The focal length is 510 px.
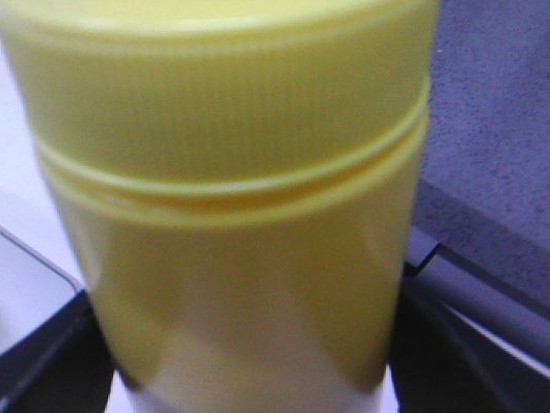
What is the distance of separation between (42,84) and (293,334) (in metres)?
0.049

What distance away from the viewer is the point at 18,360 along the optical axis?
7.8cm

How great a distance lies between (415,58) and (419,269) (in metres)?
0.332

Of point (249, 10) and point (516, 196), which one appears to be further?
point (516, 196)

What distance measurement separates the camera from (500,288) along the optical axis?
0.364 meters

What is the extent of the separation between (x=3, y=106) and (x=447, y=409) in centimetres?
39.7

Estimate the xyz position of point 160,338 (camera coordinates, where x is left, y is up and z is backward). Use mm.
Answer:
(17, -20, -77)

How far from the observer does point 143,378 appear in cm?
7.6

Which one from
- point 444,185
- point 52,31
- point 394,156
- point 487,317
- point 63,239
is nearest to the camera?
point 52,31

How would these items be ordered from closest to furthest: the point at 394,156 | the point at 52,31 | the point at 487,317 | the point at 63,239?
the point at 52,31, the point at 394,156, the point at 63,239, the point at 487,317

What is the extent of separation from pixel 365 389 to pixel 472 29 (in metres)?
0.471

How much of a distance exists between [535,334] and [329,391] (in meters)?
0.337

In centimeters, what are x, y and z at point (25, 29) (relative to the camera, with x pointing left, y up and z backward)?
(2.8, 2.0, -5.5)

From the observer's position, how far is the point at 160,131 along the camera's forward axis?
5.5cm

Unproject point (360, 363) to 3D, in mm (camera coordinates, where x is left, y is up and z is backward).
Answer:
(-13, -24, -81)

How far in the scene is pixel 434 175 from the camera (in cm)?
32.0

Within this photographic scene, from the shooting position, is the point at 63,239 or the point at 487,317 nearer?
the point at 63,239

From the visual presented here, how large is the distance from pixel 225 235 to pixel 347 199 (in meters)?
0.018

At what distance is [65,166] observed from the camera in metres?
0.064

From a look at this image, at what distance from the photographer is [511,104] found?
0.402m

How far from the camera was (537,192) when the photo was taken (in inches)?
13.29

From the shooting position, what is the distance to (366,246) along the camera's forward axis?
79mm

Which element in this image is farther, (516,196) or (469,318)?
(469,318)
